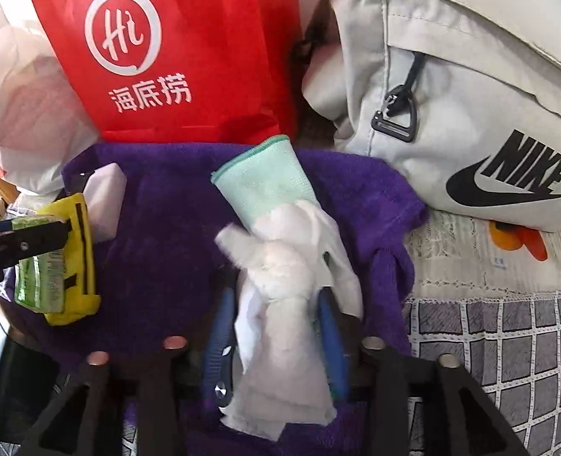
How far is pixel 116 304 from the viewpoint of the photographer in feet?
0.56

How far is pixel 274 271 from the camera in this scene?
122 millimetres

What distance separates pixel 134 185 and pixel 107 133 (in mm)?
82

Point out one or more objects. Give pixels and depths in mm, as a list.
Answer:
- limp white cloth [281,320]: 109 mm

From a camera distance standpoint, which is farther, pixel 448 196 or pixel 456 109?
pixel 448 196

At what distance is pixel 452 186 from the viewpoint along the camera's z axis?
16.2 centimetres

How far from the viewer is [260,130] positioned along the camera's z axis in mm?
200

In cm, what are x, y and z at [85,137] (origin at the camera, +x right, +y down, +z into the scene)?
(-24.7, -11.5, 24.9)

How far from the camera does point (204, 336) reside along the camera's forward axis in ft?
0.26

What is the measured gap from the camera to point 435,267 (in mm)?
168

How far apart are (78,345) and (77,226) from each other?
0.318 feet

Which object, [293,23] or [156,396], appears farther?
[293,23]

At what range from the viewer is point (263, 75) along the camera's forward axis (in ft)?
0.53

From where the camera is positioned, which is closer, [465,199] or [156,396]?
[156,396]

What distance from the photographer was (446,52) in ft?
0.35

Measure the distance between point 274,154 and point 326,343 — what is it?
0.14m

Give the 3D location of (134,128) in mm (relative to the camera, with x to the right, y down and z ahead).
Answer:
(-148, -102, 222)

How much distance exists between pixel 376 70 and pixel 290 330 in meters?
0.17
